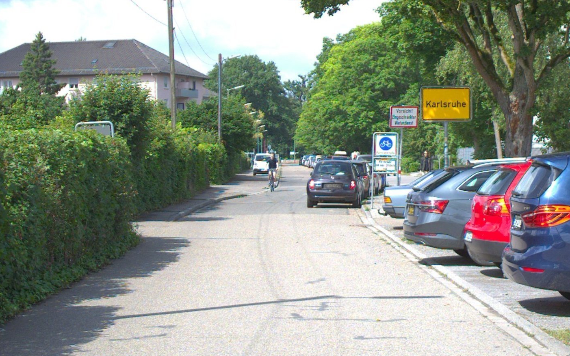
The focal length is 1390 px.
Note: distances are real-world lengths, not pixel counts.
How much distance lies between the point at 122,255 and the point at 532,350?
10530 mm

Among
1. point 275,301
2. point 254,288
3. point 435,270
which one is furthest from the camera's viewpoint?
point 435,270

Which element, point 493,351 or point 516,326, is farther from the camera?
point 516,326

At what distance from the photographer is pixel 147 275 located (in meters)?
18.4

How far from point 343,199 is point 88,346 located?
32.5 m

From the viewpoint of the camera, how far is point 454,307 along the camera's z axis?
14.7m

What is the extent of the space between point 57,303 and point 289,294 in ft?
8.93

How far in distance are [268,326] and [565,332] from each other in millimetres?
2701

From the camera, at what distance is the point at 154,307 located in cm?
1451

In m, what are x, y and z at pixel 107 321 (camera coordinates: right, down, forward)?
(-1.68, 1.35, 13.20)

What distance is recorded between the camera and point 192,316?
45.0ft

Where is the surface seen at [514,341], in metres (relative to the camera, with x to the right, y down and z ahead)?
(1.96, 1.39, 11.89)

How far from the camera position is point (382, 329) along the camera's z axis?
41.6 feet

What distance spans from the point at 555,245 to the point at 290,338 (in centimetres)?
284

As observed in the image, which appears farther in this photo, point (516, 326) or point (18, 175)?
point (18, 175)

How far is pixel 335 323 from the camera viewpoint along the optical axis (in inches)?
519

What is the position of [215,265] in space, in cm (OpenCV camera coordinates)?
(-100, 127, 2026)

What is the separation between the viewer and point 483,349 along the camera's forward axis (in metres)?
11.3

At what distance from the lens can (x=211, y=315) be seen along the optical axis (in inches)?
541

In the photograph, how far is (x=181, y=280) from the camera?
17.8 meters

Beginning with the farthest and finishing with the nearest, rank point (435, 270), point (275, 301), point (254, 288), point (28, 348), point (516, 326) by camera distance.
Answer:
point (435, 270)
point (254, 288)
point (275, 301)
point (516, 326)
point (28, 348)

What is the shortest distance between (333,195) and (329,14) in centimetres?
1726

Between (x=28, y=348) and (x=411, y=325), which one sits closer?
(x=28, y=348)
